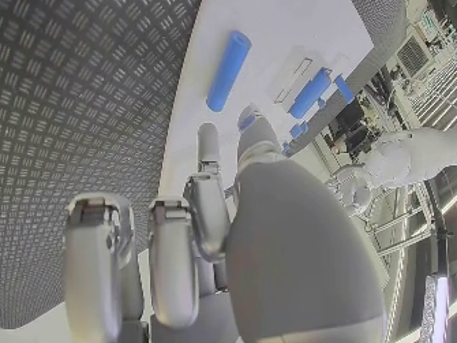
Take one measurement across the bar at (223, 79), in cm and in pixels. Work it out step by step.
Physical span ≈ 4.8 cm
Edge pixels: (212, 109), (242, 34)
Span in pixels = sqrt((242 - 212)^2 + (109 - 34)^2) = 81 px
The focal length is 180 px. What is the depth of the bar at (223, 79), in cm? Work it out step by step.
Distance = focal length * physical span / span in pixels = 180 * 4.8 / 81 = 10.7 cm
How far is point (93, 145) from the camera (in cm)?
10.3
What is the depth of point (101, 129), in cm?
9.9
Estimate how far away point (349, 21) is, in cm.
16.6
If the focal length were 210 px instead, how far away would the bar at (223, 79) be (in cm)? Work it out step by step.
Distance = focal length * physical span / span in pixels = 210 * 4.8 / 81 = 12.4 cm
